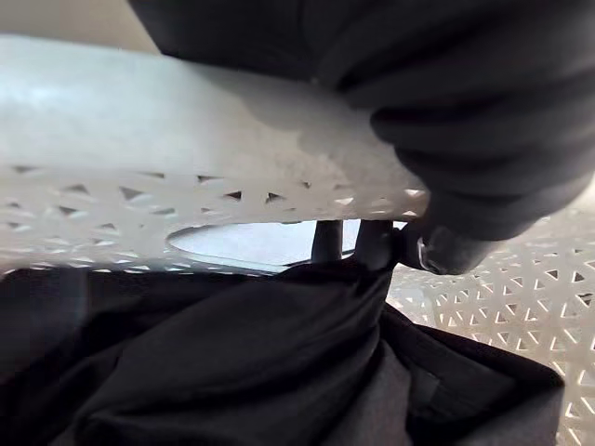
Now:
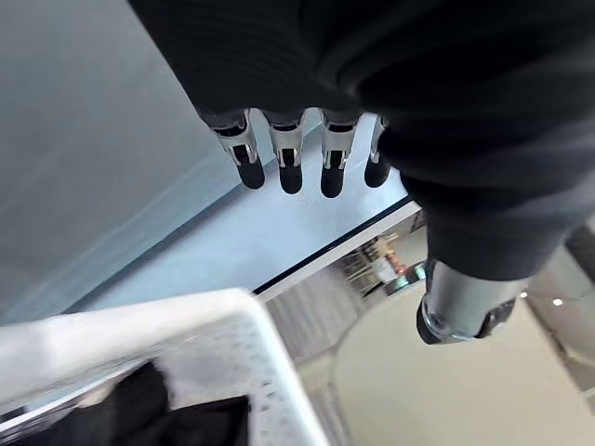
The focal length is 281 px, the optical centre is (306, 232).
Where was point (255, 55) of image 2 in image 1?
moved
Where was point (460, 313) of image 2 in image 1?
moved
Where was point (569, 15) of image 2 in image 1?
on the gripper
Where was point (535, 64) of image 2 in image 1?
on the gripper
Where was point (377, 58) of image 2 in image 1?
on the gripper
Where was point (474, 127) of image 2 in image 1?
on the gripper
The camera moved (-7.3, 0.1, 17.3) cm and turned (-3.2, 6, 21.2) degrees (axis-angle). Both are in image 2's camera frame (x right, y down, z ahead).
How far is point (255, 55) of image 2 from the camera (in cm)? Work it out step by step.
In image 1: it moved, so can't triangulate
Depth by eye ≈ 6.2 cm
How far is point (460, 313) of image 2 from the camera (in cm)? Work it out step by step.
In image 1: it moved, so can't triangulate
Depth by eye ≈ 8.6 cm
